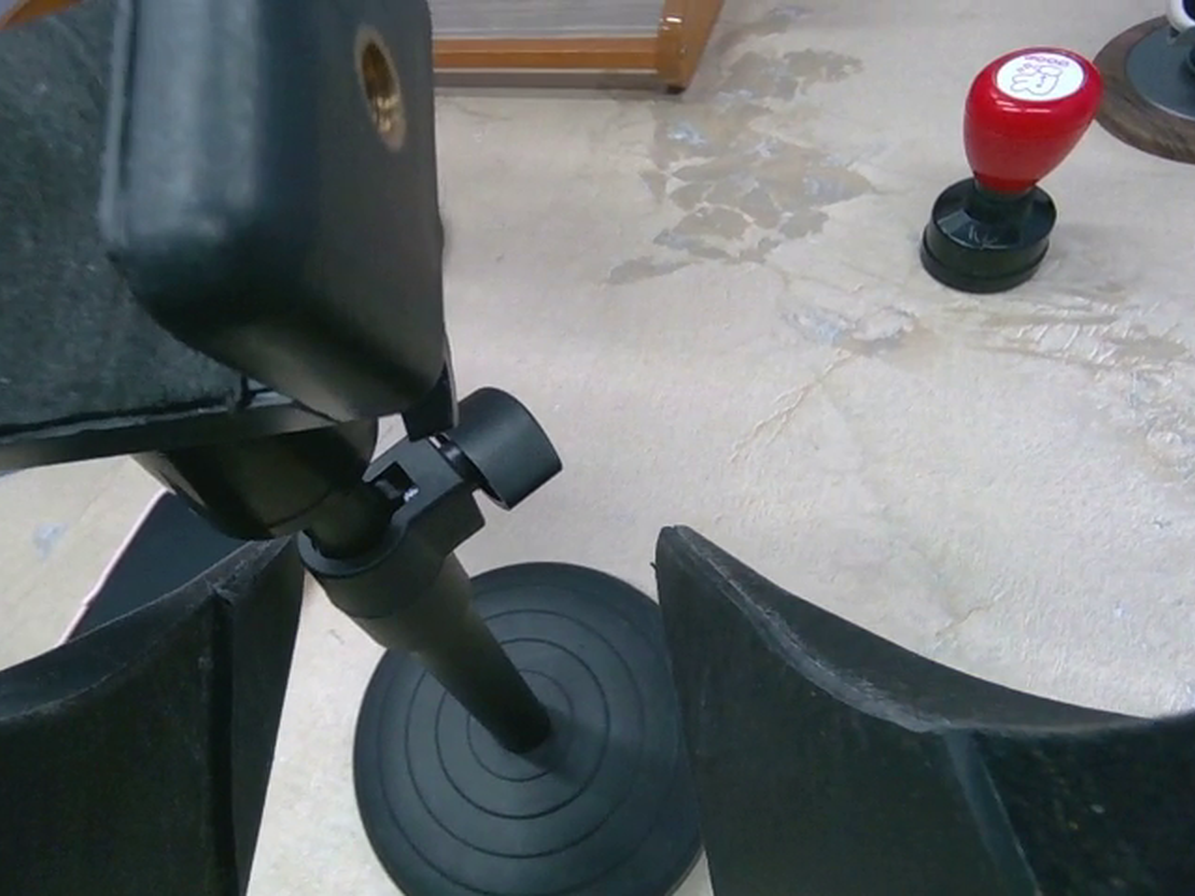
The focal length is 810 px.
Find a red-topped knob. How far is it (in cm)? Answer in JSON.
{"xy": [1035, 92], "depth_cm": 24.1}
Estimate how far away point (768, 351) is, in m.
0.306
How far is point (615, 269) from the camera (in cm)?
34.7
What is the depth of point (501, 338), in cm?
34.3
